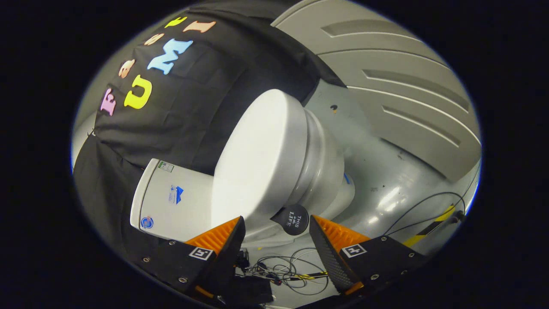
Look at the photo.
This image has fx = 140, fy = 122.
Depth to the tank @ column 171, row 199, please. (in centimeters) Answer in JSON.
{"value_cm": 35.8}
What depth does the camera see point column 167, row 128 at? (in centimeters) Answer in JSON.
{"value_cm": 82.4}
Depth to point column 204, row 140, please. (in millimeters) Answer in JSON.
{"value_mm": 1020}
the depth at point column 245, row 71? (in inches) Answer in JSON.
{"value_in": 32.2}
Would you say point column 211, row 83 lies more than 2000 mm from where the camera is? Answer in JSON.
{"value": false}
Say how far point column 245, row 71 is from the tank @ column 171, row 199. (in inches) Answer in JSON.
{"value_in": 40.2}
